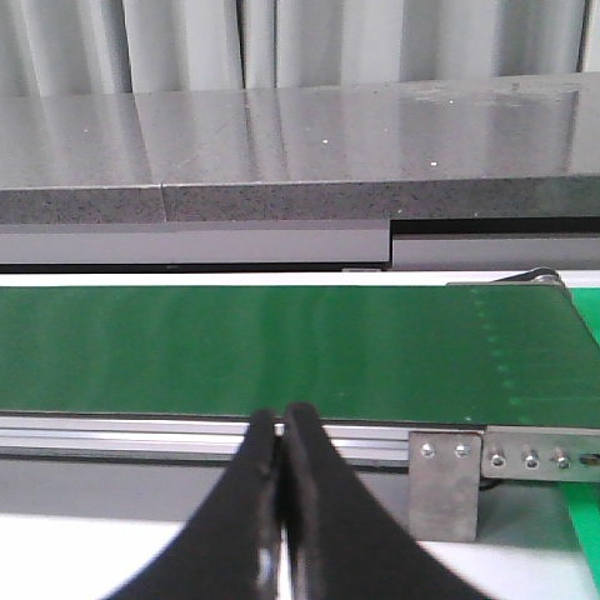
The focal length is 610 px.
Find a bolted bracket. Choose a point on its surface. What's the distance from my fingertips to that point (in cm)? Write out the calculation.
Where the fingertips would meet: pixel (289, 453), depth ~ 11.7 cm
Bolted bracket: pixel (444, 481), depth ~ 30.3 cm
Ahead = object depth - fingertip depth = 30.3 - 11.7 = 18.6 cm
Right of the fingertips ~ 7.7 cm
Down from the fingertips ~ 6.4 cm
Distance = sqrt(ahead**2 + right**2 + down**2) = sqrt(18.6**2 + 7.7**2 + 6.4**2) = 21.1 cm
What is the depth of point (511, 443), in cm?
28.7
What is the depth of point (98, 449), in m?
0.335
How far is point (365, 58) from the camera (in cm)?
116.5
